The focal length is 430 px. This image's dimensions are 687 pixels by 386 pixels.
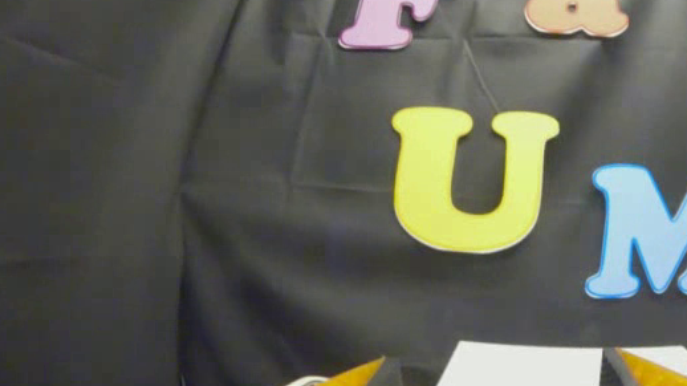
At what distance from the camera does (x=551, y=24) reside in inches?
33.43

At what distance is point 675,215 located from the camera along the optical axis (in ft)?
2.206

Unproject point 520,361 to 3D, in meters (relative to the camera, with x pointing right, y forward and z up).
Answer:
(0.264, 0.597, -0.319)

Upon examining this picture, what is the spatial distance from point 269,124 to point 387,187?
12.99 inches

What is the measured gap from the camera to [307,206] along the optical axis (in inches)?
35.99

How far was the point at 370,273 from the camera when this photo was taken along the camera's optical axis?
0.848 m

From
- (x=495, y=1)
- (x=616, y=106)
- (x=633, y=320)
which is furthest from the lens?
(x=495, y=1)

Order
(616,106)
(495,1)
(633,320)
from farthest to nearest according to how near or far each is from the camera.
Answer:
(495,1), (616,106), (633,320)

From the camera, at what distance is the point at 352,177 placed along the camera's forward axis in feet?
2.977

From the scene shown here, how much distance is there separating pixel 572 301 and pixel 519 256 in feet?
0.501

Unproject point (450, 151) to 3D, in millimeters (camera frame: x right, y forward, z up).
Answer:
(222, 862, 98)

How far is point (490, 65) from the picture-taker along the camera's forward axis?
88.6 cm

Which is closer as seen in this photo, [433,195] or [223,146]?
[433,195]

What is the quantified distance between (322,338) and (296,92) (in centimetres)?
62.5

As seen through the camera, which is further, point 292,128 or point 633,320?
point 292,128

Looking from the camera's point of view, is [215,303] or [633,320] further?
[215,303]

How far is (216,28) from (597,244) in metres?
1.084

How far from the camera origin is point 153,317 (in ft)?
2.797

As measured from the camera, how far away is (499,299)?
770 mm

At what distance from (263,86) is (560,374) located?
0.925 metres

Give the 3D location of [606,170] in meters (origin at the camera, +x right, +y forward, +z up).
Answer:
(0.533, 0.744, 0.049)

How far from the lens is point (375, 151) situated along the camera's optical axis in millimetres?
909

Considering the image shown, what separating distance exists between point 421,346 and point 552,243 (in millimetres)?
357
